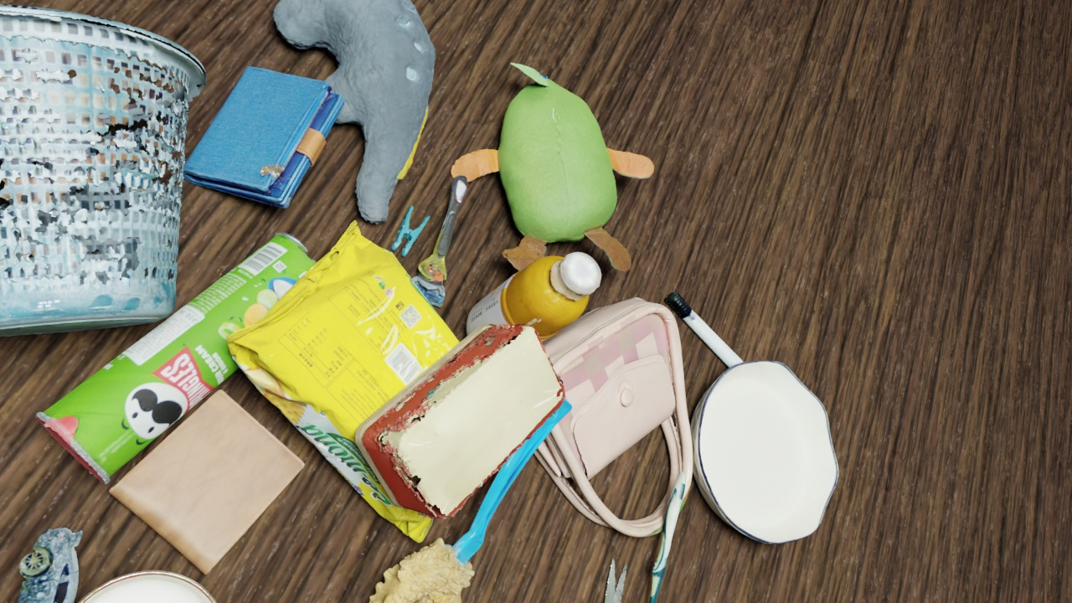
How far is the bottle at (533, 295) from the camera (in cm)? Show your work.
Edge pixels: (466, 334), (585, 252)
Actual size across the line of sight ≈ 13.4 cm
Size in pixels = √((585 − 466)² + (334 − 252)²) = 145 px
Focal length ≈ 770 px
Distance from the camera = focal length × actual size ÷ size in pixels = 770 × 13.4 ÷ 145 = 71.2 cm
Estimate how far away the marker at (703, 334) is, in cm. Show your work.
Edge pixels: (668, 294), (736, 365)
Actual size across the line of sight ≈ 11.7 cm
Size in pixels = √((736 − 668)² + (365 − 294)²) = 98 px
Distance from the camera = focal length × actual size ÷ size in pixels = 770 × 11.7 ÷ 98 = 91.9 cm
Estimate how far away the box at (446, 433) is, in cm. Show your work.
Edge pixels: (384, 486), (546, 352)
Actual size across the line of sight ≈ 17.2 cm
Size in pixels = √((546 − 384)² + (486 − 352)²) = 210 px
Distance from the camera = focal length × actual size ÷ size in pixels = 770 × 17.2 ÷ 210 = 63.1 cm
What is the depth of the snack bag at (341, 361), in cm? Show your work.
Edge pixels: (236, 330), (424, 538)
Actual size across the line of sight ≈ 24.3 cm
Size in pixels = √((424 − 236)² + (538 − 330)²) = 280 px
Distance from the camera = focal length × actual size ÷ size in pixels = 770 × 24.3 ÷ 280 = 66.8 cm
